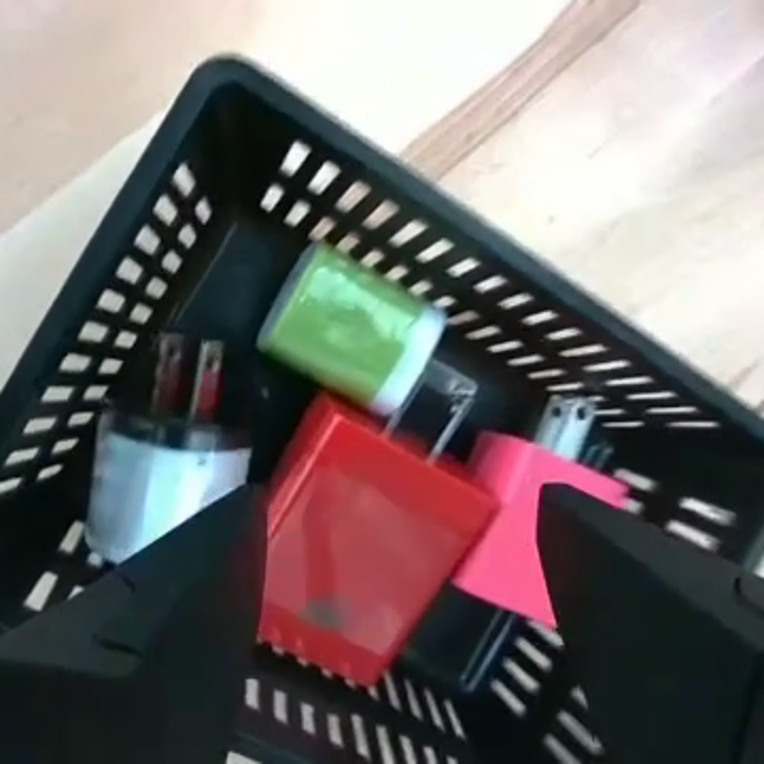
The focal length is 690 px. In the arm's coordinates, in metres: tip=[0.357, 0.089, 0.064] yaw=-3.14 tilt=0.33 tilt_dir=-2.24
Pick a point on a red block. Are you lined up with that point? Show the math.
Red block: pixel (361, 540)
Spot straight below the gripper: (353, 458)
Gap right in the image: about 0.002 m
Gap up in the image: about -0.019 m
Image right, in the arm's axes = (cos(yaw), sin(yaw)) = (cos(-3.14), sin(-3.14)) = (-1.000, -0.002)
Image up, in the arm's axes = (-sin(yaw), cos(yaw)) = (0.002, -1.000)
Move = gap right * image right + gap up * image up = 0.002 * (-1.000, -0.002) + (-0.019) * (0.002, -1.000) = (-0.002, 0.019) m
Goal = tip + move = (0.357, 0.089) + (-0.002, 0.019) = (0.355, 0.108) m
Distance to move = sqrt((-0.002)^2 + 0.019^2) = 0.019 m
Lined up (within 0.02 m)? 0.019 < 0.02, so yes
